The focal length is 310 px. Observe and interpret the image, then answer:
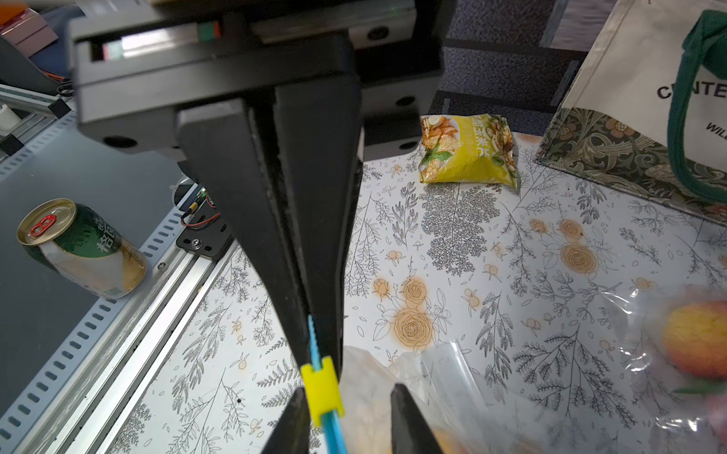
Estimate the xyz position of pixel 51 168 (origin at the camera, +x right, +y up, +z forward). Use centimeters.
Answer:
(-54.4, 9.5, 50.0)

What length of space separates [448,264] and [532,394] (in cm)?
14.6

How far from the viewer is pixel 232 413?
0.973 feet

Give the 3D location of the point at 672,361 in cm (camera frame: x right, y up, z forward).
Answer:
(29.4, -12.0, 30.9)

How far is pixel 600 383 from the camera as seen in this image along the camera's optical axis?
1.014 feet

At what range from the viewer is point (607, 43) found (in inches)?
13.53

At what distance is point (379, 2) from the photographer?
0.242 feet

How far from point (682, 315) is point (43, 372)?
0.66 m

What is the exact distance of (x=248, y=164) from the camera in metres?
0.07

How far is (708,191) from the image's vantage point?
328 mm

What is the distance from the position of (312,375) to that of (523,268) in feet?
1.18

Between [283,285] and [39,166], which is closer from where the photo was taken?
[283,285]

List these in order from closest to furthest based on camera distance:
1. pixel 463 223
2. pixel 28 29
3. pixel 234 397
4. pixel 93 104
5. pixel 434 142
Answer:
pixel 93 104 < pixel 234 397 < pixel 463 223 < pixel 434 142 < pixel 28 29

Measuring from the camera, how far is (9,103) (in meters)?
0.59

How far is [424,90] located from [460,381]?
29.6 cm

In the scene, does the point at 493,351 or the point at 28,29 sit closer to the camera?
the point at 493,351

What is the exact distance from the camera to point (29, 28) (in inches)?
32.92

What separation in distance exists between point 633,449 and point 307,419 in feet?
1.12

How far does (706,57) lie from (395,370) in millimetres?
378

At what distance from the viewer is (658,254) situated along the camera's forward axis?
15.19 inches

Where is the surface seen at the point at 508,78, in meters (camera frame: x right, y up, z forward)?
(0.234, 0.226, 0.514)

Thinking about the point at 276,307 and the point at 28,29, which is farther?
the point at 28,29

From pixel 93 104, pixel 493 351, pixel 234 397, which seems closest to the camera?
pixel 93 104
